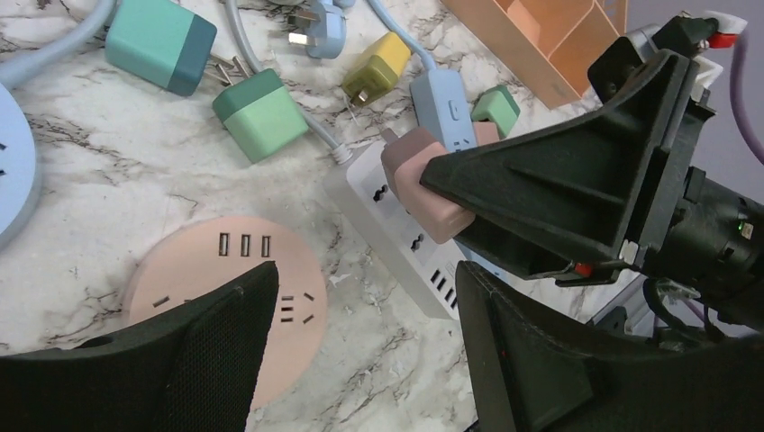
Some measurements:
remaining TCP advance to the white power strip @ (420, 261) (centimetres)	8.8
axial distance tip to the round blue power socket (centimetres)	4.2
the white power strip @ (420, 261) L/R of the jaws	right
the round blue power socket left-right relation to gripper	left
